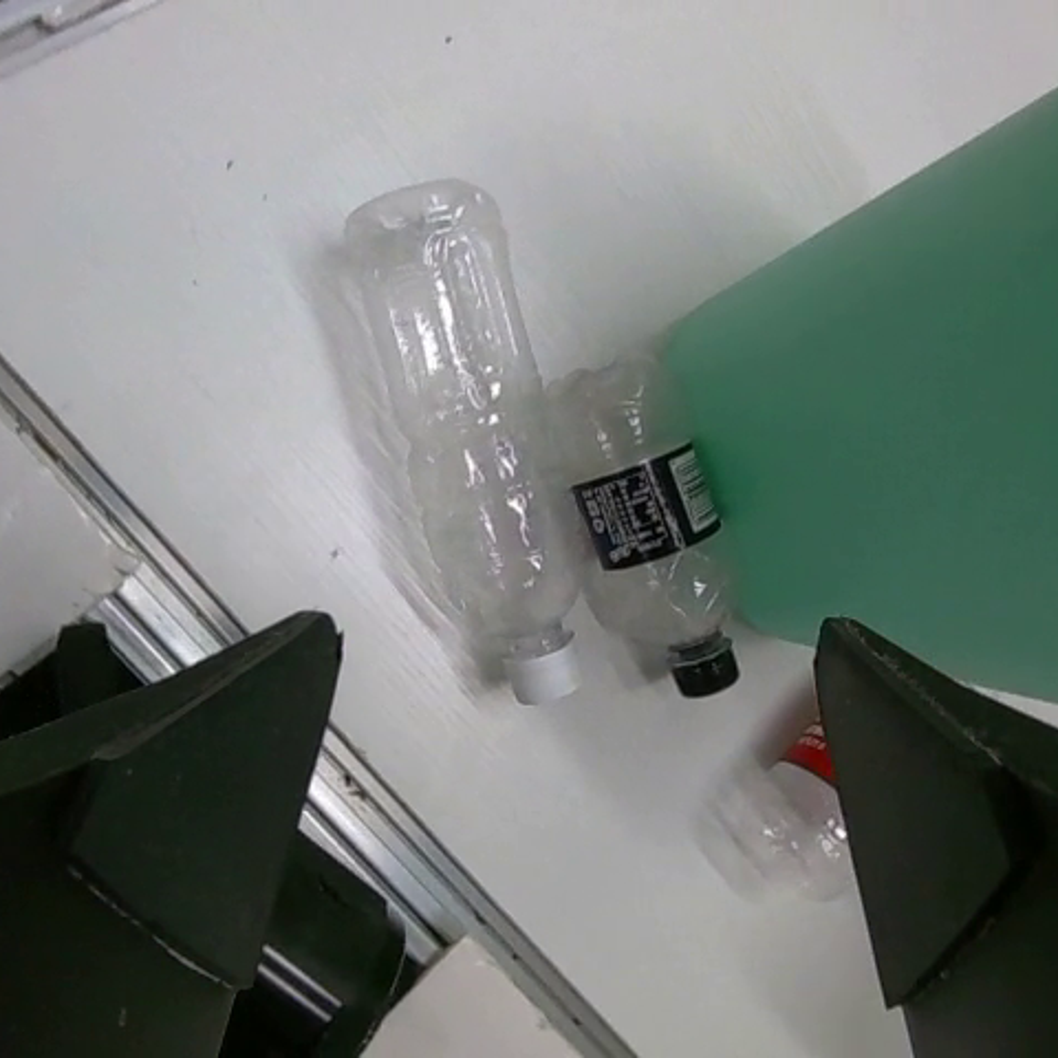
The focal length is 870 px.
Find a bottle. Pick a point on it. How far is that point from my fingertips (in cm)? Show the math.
Where the fingertips would meet: at (571, 635), depth ~ 14.9 cm
Bottle: at (426, 243), depth ~ 32.9 cm
Ahead = object depth - fingertip depth = 32.9 - 14.9 = 18.0 cm
Right of the fingertips ~ -6.2 cm
Down from the fingertips ~ -12.9 cm
Straight-line distance = sqrt(ahead**2 + right**2 + down**2) = sqrt(18.0**2 + (-6.2)**2 + (-12.9)**2) = 23.0 cm
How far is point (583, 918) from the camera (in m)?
0.41
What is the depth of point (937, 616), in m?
0.30
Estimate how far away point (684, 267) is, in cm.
43.6
